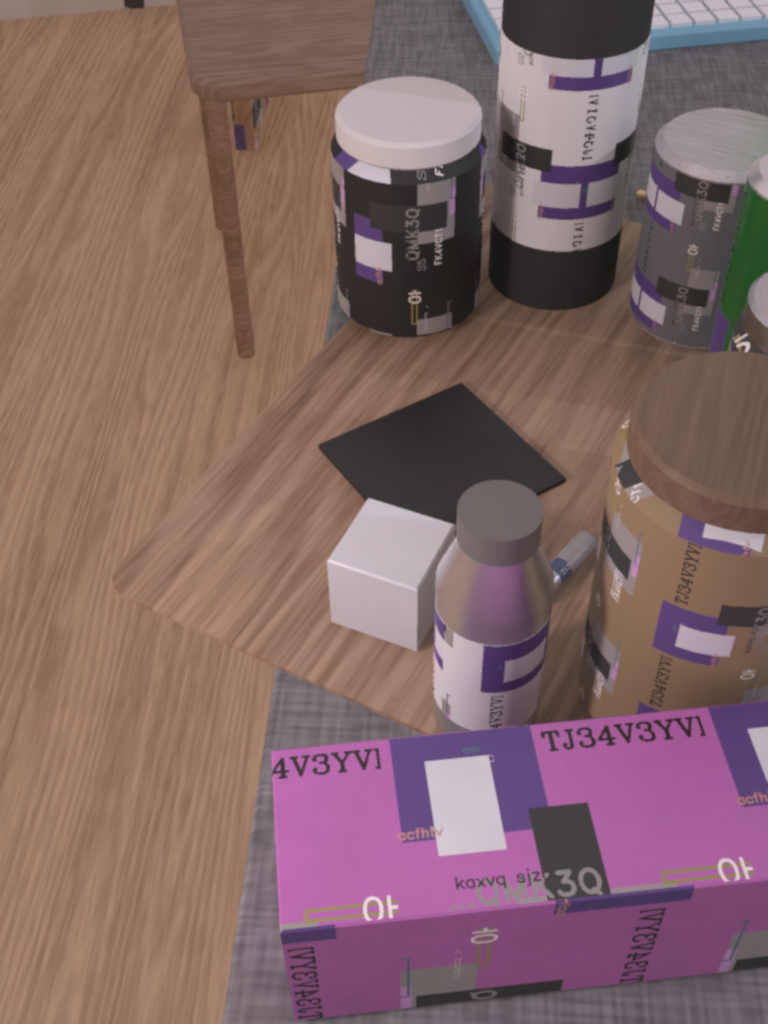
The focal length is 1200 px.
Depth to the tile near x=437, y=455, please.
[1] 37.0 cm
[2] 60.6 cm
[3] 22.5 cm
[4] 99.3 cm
[2]
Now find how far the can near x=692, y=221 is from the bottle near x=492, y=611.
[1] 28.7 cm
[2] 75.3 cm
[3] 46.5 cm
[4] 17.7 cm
[1]
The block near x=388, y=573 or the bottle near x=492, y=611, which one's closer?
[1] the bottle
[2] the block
[1]
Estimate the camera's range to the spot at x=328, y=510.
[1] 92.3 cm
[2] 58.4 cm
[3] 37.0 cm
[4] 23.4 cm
[2]
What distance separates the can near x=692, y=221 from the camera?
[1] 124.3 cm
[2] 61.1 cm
[2]
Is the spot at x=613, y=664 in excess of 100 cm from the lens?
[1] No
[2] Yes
[1]
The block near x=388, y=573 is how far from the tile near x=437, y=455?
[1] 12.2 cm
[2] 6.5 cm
[1]
